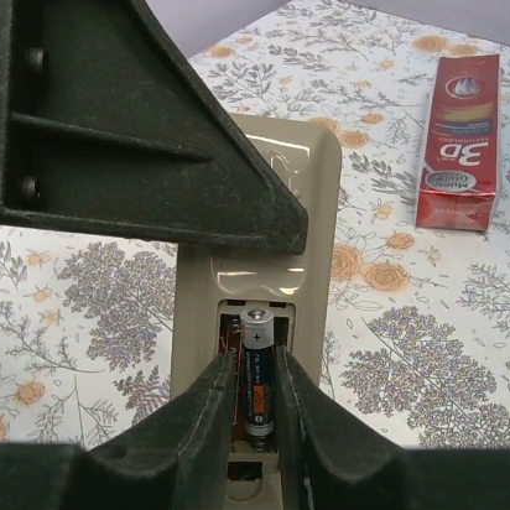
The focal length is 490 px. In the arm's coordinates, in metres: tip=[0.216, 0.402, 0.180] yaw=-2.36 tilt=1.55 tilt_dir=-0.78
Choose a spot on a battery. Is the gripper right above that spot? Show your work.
Battery: pixel (255, 321)
Where the gripper would land: (253, 364)
Error right in the image ~ 0.004 m
Error up in the image ~ 0.004 m
Image right, in the arm's axes = (cos(yaw), sin(yaw)) = (cos(-2.36), sin(-2.36)) = (-0.710, -0.704)
Image up, in the arm's axes = (-sin(yaw), cos(yaw)) = (0.704, -0.710)
Move = error right * image right + error up * image up = 0.004 * (-0.710, -0.704) + 0.004 * (0.704, -0.710) = (0.000, -0.006) m
Target = tip + move = (0.216, 0.402) + (0.000, -0.006) = (0.216, 0.396) m
Distance to move = sqrt(0.000**2 + (-0.006)**2) = 0.006 m
Lined up (within 0.02 m)? 0.006 < 0.02, so yes
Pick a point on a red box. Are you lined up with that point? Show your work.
Red box: pixel (459, 167)
Where the gripper would land: (253, 364)
Error right in the image ~ 0.140 m
Error up in the image ~ 0.242 m
Image right, in the arm's axes = (cos(yaw), sin(yaw)) = (cos(-2.36), sin(-2.36)) = (-0.710, -0.704)
Image up, in the arm's axes = (-sin(yaw), cos(yaw)) = (0.704, -0.710)
Move = error right * image right + error up * image up = 0.140 * (-0.710, -0.704) + 0.242 * (0.704, -0.710) = (0.071, -0.270) m
Target = tip + move = (0.216, 0.402) + (0.071, -0.270) = (0.287, 0.132) m
Distance to move = sqrt(0.071**2 + (-0.270)**2) = 0.279 m
Lined up (within 0.02 m)? 0.279 >= 0.02, so no
